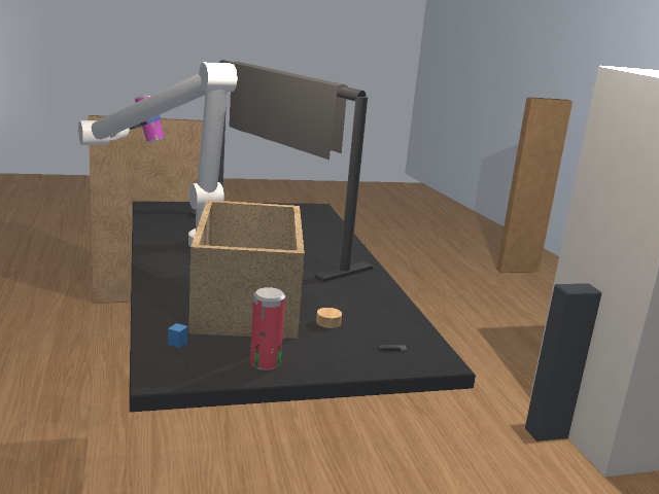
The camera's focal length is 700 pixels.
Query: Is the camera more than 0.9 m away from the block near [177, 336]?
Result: Yes.
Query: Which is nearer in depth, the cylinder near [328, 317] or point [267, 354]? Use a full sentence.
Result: When the cylinder near [328, 317] and point [267, 354] are compared by distance to the camera, the closer is point [267, 354].
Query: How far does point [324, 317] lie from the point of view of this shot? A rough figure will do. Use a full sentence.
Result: Point [324, 317] appears at a camera distance of 1.4 m.
